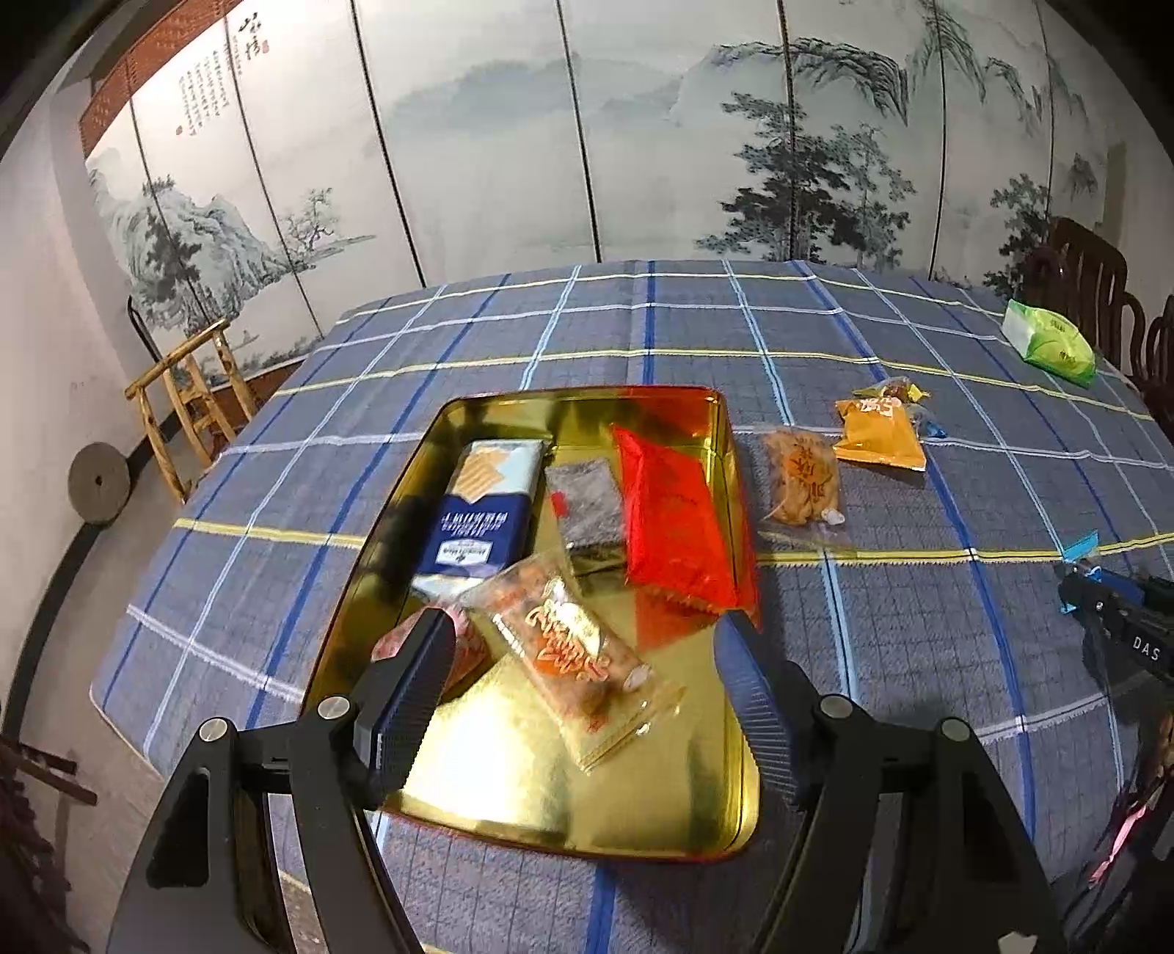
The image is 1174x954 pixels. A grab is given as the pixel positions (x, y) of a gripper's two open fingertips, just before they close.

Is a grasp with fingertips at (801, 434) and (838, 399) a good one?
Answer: No

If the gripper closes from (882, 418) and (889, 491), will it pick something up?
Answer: Yes

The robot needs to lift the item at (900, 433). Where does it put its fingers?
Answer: [[831, 427], [929, 472]]

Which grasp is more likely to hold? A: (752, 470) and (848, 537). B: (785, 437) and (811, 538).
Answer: B

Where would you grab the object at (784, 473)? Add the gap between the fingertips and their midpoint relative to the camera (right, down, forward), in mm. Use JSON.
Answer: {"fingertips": [[756, 478], [851, 485]], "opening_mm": 62, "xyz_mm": [133, -10, 249]}

